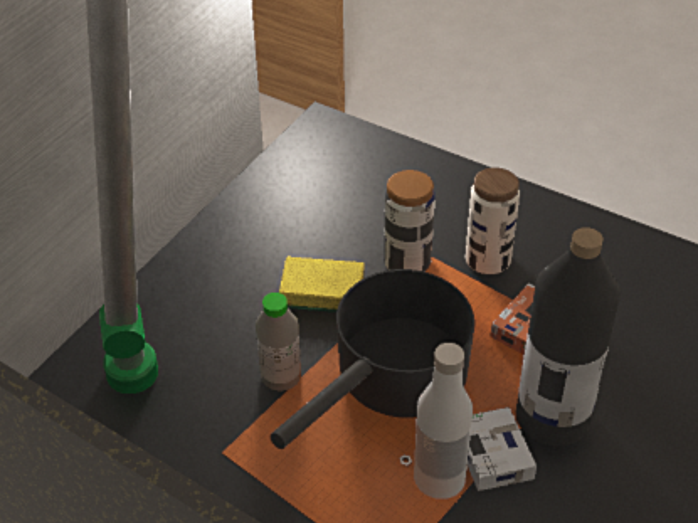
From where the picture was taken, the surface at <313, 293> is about 5.0ft away.
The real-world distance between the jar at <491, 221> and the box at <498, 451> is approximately 1.0ft.
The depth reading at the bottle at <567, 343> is 4.1ft.
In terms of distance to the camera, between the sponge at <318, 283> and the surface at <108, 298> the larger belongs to the sponge at <318, 283>.
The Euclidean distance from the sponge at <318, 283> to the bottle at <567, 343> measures 1.3ft.
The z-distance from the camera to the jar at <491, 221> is 4.9ft.
